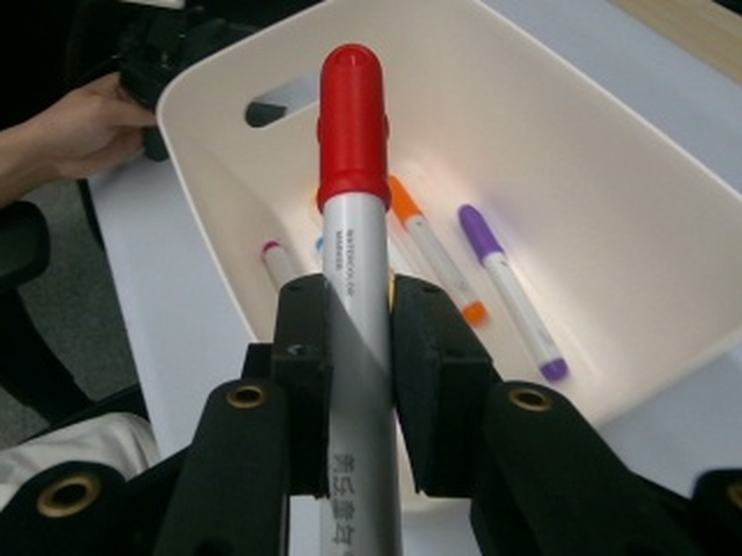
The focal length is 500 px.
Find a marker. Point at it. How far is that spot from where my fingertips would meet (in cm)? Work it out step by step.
Where the fingertips would meet: at (347, 317), depth ≈ 11.2 cm
Marker: at (541, 346), depth ≈ 29.3 cm
Ahead = object depth − fingertip depth = 29.3 − 11.2 = 18.1 cm
Right of the fingertips ≈ 12.8 cm
Down from the fingertips ≈ 3.0 cm
Distance = √(ahead² + right² + down²) = √(18.1² + 12.8² + 3.0²) = 22.4 cm
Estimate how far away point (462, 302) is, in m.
0.31
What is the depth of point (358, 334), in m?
0.10
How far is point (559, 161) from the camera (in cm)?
26.5
